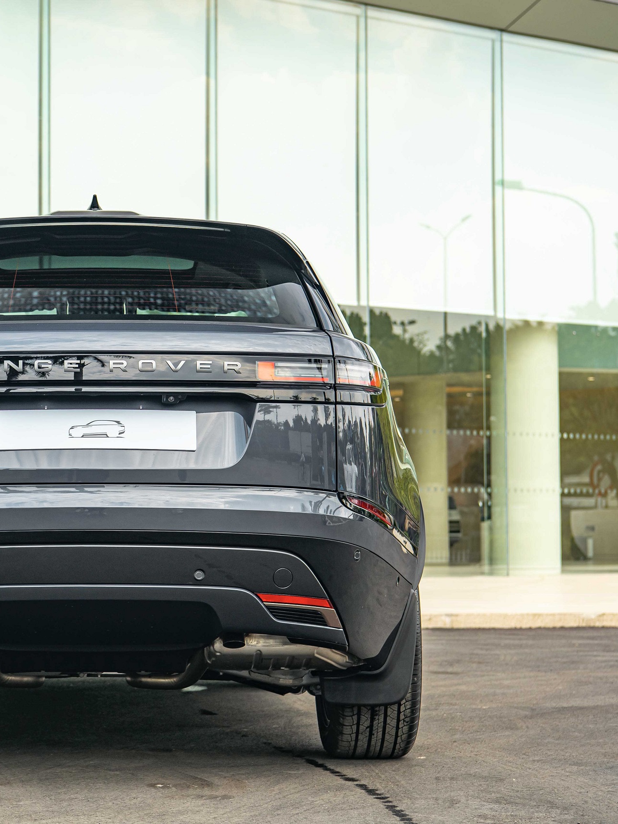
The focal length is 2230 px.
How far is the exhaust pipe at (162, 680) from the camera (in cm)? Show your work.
Opposite edges: (128, 684), (205, 656)
Physical size ≈ 22.9 cm
Apparent size = √((205 − 128)² + (684 − 656)²) = 82 px
Depth = focal length × physical size ÷ apparent size = 2230 × 22.9 ÷ 82 = 622.8 cm
